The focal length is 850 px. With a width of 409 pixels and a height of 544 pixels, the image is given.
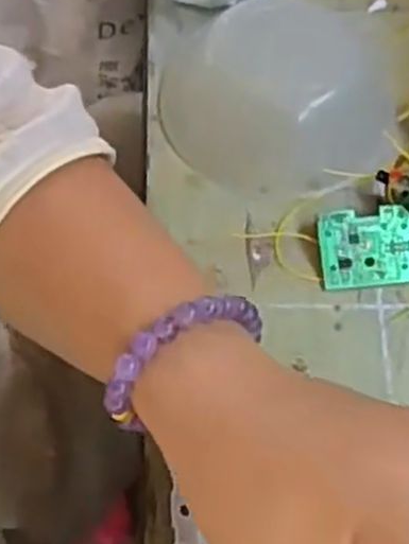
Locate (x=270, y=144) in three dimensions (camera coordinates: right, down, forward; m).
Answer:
(0.030, -0.058, 0.385)

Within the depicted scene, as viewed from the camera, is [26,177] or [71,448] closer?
[26,177]

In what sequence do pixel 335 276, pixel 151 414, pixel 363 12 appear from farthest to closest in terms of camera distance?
pixel 363 12 > pixel 335 276 > pixel 151 414

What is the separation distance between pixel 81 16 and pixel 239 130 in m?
0.212

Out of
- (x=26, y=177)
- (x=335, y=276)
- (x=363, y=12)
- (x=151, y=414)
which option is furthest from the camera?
(x=363, y=12)

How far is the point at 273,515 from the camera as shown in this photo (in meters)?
0.223

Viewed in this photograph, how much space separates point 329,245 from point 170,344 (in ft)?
0.444

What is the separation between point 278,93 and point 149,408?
0.588ft

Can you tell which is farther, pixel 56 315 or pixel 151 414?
pixel 56 315

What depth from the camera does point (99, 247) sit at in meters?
0.296

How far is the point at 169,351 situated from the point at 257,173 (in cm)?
15.0

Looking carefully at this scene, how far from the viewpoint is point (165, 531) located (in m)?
0.323

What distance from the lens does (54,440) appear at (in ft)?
1.502

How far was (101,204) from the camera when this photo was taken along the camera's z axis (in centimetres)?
31.4

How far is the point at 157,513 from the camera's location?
1.070 feet

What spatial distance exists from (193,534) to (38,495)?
150 mm

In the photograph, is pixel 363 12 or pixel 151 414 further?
pixel 363 12

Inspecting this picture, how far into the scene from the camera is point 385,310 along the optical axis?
371mm

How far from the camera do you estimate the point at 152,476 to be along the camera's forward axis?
330 mm

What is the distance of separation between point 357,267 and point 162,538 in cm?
14.1

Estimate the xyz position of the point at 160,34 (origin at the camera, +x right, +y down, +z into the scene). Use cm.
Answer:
(-2.2, -12.2, 43.0)

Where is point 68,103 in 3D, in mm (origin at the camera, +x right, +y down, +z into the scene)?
(-55, -69, 340)

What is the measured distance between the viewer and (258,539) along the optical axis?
22.4cm
